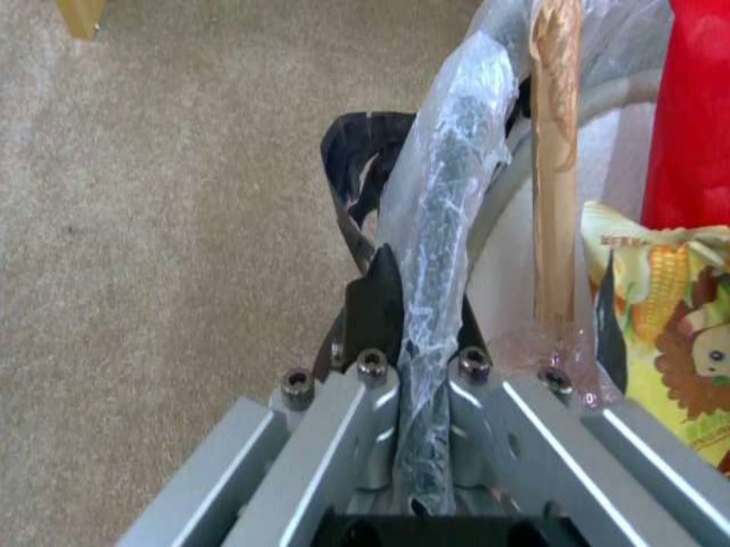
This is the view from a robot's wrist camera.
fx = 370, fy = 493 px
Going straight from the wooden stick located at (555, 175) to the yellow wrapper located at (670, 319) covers 2.4 inches.
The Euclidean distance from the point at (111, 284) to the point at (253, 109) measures 9.8 inches.
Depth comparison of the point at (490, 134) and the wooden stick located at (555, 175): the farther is the wooden stick located at (555, 175).
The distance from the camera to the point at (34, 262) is 16.0 inches.
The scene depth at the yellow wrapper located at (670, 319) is 5.2 inches.
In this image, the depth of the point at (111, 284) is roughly 16.3 inches.
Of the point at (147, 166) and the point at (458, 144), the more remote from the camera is the point at (147, 166).
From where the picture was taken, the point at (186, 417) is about 15.3 inches away.
